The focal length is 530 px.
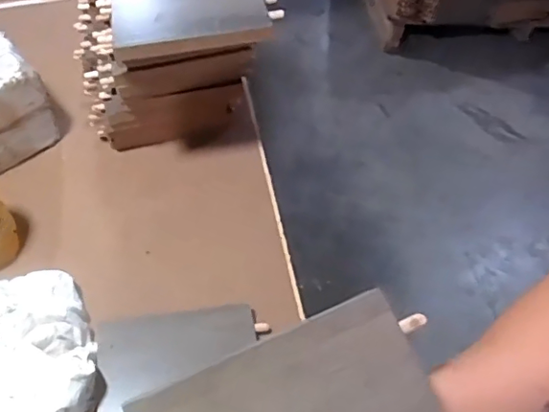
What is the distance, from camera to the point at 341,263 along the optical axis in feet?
5.13

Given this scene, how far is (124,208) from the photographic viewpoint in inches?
24.25

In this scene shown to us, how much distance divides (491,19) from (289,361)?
7.358 feet

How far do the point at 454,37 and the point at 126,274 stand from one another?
2152 millimetres

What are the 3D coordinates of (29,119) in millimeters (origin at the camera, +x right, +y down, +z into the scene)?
(-306, -108, 619)

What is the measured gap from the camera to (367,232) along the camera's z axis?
1.65 metres

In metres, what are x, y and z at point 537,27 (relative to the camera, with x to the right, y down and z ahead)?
(1.009, -0.713, 2.329)

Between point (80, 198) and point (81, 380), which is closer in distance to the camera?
point (81, 380)

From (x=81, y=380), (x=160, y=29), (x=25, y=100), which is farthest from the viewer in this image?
(x=25, y=100)

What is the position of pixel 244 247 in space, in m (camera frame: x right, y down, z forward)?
(-0.038, 0.046, 0.599)

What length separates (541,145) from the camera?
197.9 centimetres

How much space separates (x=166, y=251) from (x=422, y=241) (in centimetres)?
121.0

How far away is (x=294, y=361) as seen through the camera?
28.5 centimetres

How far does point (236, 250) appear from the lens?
1.958ft

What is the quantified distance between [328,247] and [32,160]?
3.483ft

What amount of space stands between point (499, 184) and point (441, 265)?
0.40 m

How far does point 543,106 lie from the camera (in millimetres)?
2134

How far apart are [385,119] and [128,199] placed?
151.5 cm

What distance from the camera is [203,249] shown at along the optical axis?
0.59 metres

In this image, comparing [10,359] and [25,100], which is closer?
[10,359]

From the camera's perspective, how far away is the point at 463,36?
7.795 ft

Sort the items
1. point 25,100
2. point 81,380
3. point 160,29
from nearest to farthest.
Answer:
point 81,380 → point 160,29 → point 25,100

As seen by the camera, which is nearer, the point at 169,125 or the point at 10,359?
the point at 10,359
